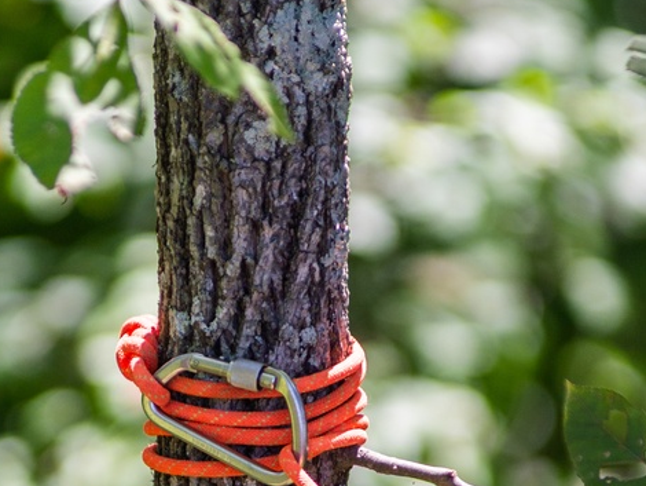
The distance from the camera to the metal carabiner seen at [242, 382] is 40.6 in.
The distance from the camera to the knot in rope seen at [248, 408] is 41.9 in.
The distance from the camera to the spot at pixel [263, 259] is 41.5 in.
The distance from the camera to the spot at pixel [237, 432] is 40.9 in.
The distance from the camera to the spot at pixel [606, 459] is 40.5 in.
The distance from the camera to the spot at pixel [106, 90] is 33.1 in.
